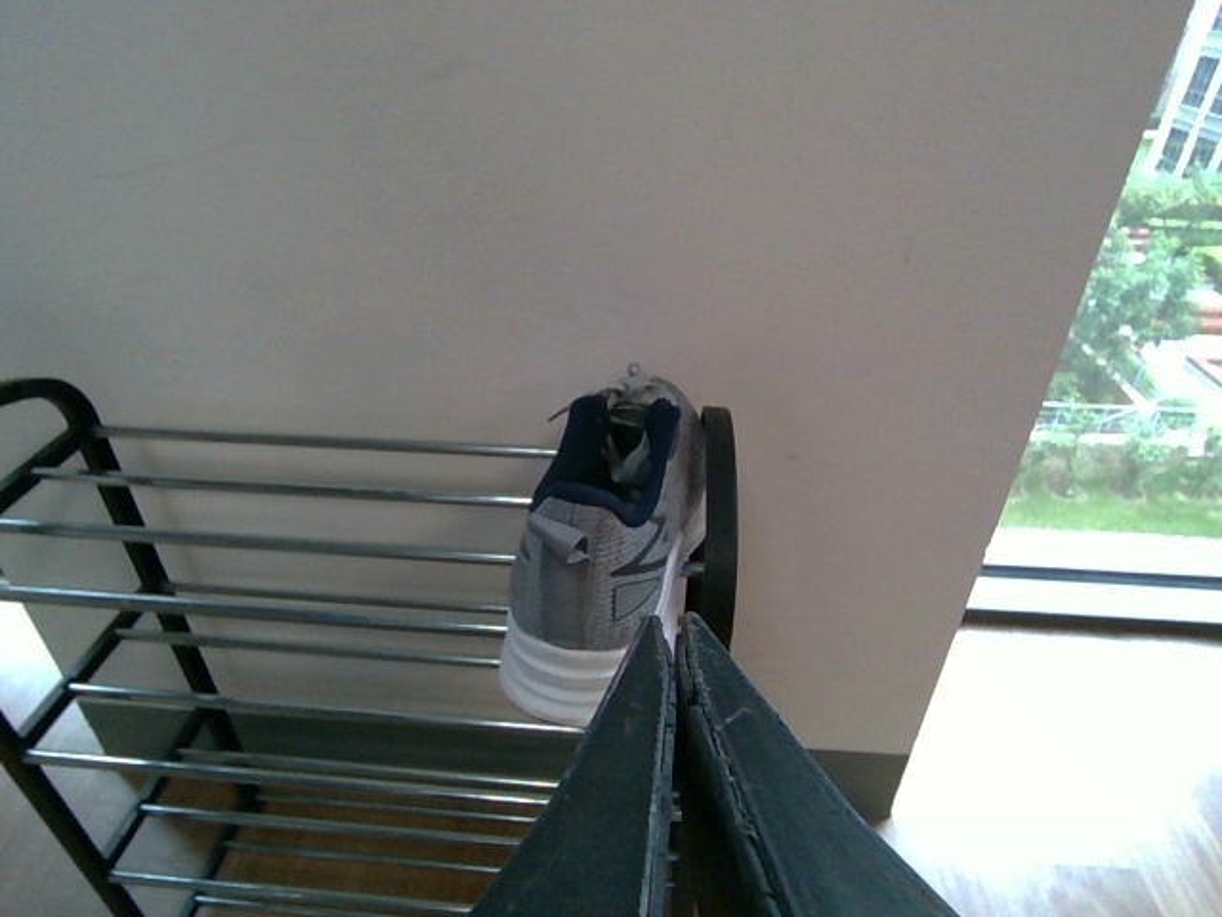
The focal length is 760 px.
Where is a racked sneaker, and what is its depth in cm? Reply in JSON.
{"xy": [600, 574], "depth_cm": 30.9}
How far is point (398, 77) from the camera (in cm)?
44.8
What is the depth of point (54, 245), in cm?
52.5
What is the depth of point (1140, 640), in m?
1.096
